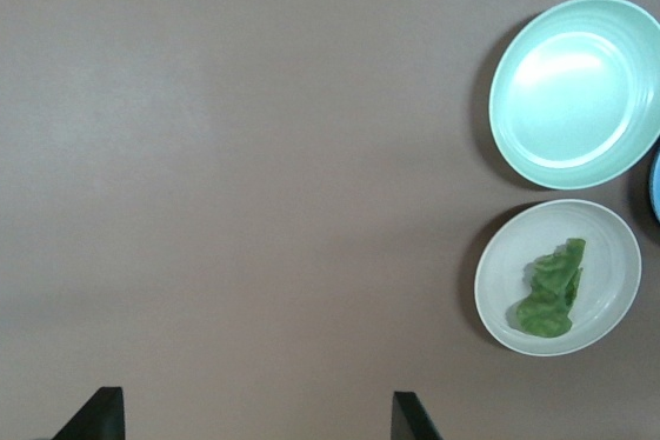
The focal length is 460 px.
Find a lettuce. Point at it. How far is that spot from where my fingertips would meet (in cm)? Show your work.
Where the fingertips would meet: pixel (258, 413), depth: about 16.4 cm
Lettuce: pixel (551, 293), depth: about 53.0 cm
Ahead = object depth - fingertip depth = 53.0 - 16.4 = 36.6 cm
Right of the fingertips: about 31.9 cm
Down from the fingertips: about -0.1 cm
Straight-line distance = sqrt(ahead^2 + right^2 + down^2) = sqrt(36.6^2 + 31.9^2 + (-0.1)^2) = 48.6 cm
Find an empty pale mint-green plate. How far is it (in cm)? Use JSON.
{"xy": [575, 91], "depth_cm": 50.1}
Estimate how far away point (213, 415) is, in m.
0.613
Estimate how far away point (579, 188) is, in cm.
53.7
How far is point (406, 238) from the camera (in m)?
0.552
